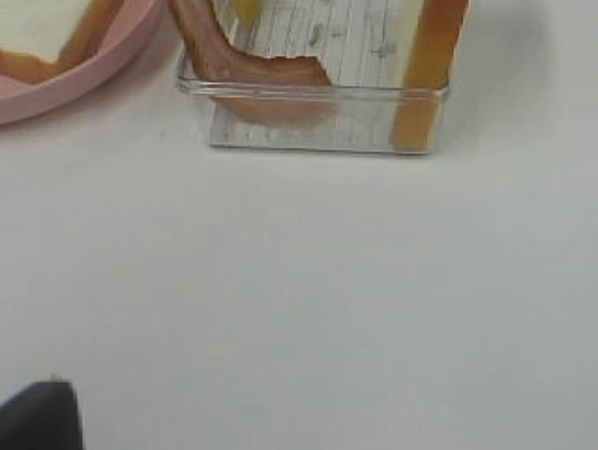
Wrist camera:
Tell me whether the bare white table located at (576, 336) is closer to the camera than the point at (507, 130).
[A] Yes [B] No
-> A
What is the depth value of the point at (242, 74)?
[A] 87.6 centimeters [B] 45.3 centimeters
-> B
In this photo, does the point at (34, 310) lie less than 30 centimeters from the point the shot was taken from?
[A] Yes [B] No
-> B
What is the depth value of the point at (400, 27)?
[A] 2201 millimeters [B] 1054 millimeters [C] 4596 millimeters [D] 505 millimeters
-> D
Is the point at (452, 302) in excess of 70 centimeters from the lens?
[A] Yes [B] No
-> B
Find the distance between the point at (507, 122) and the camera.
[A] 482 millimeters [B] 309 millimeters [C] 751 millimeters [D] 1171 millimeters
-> A
